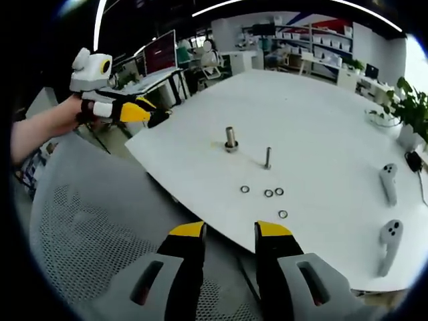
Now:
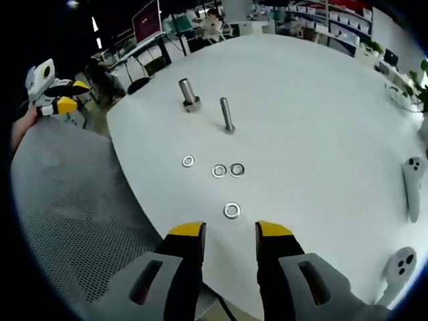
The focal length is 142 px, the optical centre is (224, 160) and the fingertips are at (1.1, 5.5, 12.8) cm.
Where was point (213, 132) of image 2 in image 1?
[255, 169]
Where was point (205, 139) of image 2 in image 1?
[251, 173]
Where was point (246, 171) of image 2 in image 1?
[284, 192]
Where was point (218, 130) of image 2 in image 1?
[258, 167]
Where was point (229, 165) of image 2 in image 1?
[274, 189]
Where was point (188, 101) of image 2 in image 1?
[229, 145]
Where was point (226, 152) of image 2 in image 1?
[269, 182]
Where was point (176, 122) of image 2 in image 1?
[221, 160]
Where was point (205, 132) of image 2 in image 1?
[248, 168]
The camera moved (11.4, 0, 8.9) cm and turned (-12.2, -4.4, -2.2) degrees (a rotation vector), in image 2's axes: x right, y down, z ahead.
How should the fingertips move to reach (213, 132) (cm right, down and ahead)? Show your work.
In image 1: (255, 169)
Lens distortion: small
With the camera's turn undone = (255, 169) rotated by (12.2, 4.4, 2.2) degrees = (267, 140)
Parallax in x = 267 − 213 = 54 px
Pixels from centre = 267 − 224 = 43 px
Depth = (focal length × move right − pixels from centre × move ahead) / parallax = (142 × 11.4 − 43 × 8.9) / 54 = (1618.8 − 382.7) / 54 = 1236.1 / 54 = 22.9 cm
Right of the camera = (x − centre x) × depth / focal length = (213 − 224) × 22.9 / 142 = -1.8 cm
Down from the camera = (y − centre y) × depth / focal length = (132 − 160) × 22.9 / 142 = -4.5 cm
From the fingertips = (right, down, depth) − fingertips = (-1.8, -4.5, 22.9) − (1.1, 5.5, 12.8) = (-2.9, -10.0, 10.1) cm
Between the fingers? no
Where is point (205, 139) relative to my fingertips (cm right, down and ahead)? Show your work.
In image 1: (251, 173)
Lens distortion: small
With the camera's turn undone = (251, 173) rotated by (12.2, 4.4, 2.2) degrees = (263, 144)
Parallax in x = 263 − 205 = 58 px
Pixels from centre = 263 − 224 = 39 px
Depth = (focal length × move right − pixels from centre × move ahead) / parallax = (142 × 11.4 − 39 × 8.9) / 58 = (1618.8 − 347.1) / 58 = 1271.7 / 58 = 21.9 cm
Right of the camera = (x − centre x) × depth / focal length = (205 − 224) × 21.9 / 142 = -2.9 cm
Down from the camera = (y − centre y) × depth / focal length = (139 − 160) × 21.9 / 142 = -3.2 cm
From the fingertips = (right, down, depth) − fingertips = (-2.9, -3.2, 21.9) − (1.1, 5.5, 12.8) = (-4.0, -8.7, 9.1) cm
Between the fingers? no
